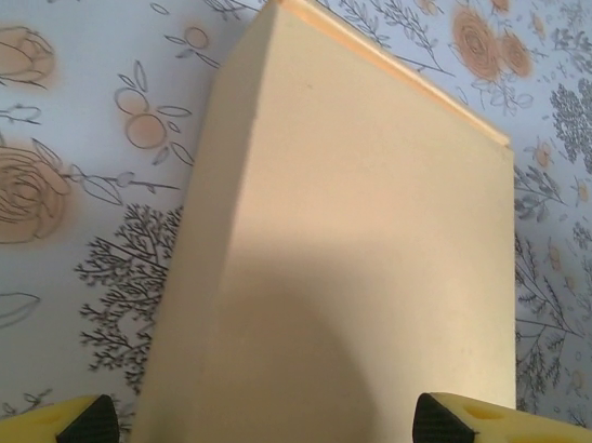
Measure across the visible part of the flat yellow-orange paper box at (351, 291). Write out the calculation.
Real size ≈ 10.7 cm
Edges: (174, 250), (513, 330)
Size in pixels = √((513 - 174)² + (330 - 250)²) = 348 px
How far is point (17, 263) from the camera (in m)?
0.106
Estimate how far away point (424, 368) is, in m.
0.112
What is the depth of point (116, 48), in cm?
13.0
